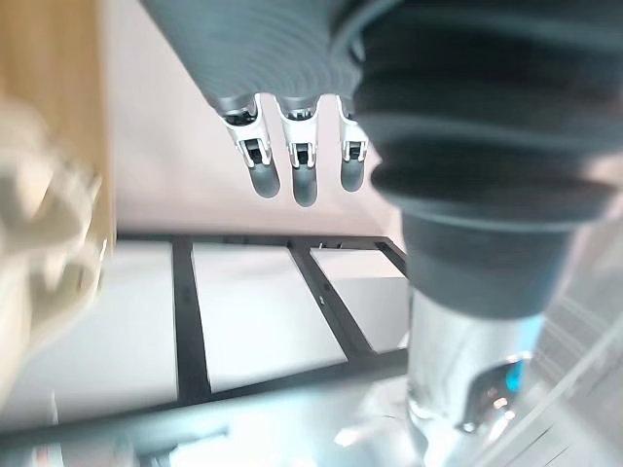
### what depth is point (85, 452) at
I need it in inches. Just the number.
7.0

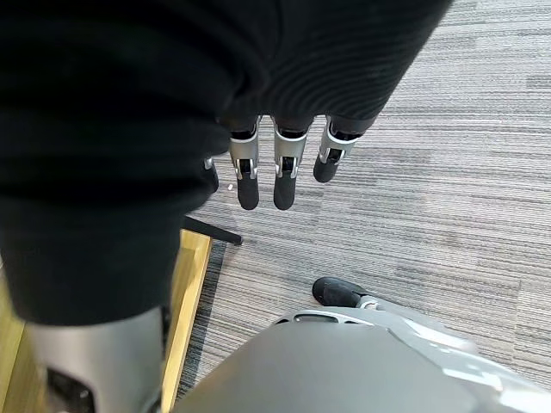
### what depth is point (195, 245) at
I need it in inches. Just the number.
22.1

